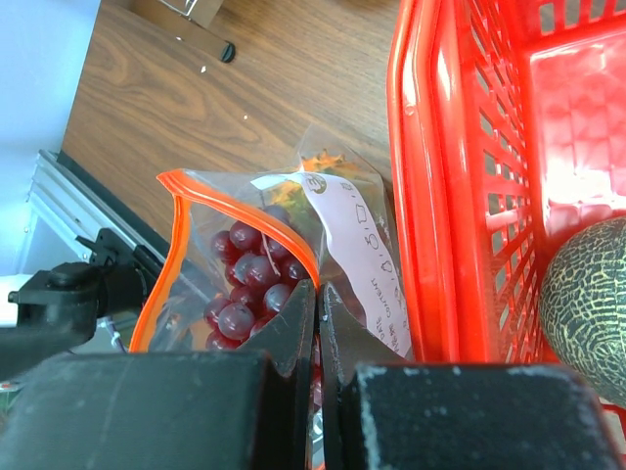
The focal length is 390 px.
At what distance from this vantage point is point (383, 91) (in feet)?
1.178

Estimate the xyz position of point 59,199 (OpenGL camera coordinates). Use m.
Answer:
(-0.416, 0.067, -0.605)

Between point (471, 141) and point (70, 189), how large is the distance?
64.2 cm

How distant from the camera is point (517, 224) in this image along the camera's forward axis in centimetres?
21.4

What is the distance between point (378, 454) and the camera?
0.029 metres

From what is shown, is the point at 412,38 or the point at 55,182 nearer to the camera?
the point at 412,38

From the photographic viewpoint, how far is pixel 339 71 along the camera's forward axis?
0.377m

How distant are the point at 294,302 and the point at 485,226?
66 mm

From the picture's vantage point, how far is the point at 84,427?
3.0 cm

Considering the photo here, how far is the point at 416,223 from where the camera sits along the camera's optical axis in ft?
0.381

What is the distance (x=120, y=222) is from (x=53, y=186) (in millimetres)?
171

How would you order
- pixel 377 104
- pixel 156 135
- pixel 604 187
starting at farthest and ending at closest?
pixel 156 135 > pixel 377 104 > pixel 604 187

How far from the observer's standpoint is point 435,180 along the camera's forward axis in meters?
0.113

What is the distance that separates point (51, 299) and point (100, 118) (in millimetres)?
287

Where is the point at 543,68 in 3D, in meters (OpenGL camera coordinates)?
(0.171, 0.133, -0.292)

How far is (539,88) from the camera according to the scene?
0.969 ft

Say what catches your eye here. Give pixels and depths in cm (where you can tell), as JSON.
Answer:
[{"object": "white label", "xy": [362, 264]}, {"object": "red-orange zipper", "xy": [235, 211], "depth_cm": 13.4}, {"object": "melon", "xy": [587, 304], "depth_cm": 20.6}, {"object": "grapes", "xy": [245, 284]}]

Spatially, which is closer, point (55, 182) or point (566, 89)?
point (566, 89)
